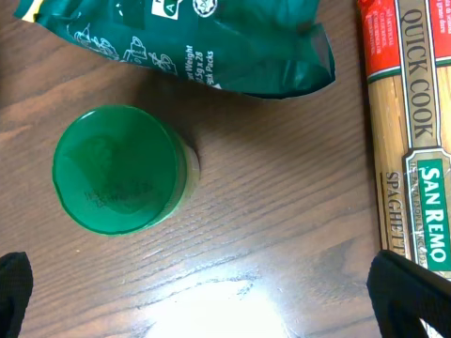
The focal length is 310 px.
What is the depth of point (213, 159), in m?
0.23
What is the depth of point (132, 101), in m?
0.24
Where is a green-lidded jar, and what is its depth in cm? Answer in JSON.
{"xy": [119, 169], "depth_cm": 14.9}
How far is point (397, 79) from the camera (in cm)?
18.8
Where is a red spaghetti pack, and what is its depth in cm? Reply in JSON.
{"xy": [435, 141], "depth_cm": 18.0}
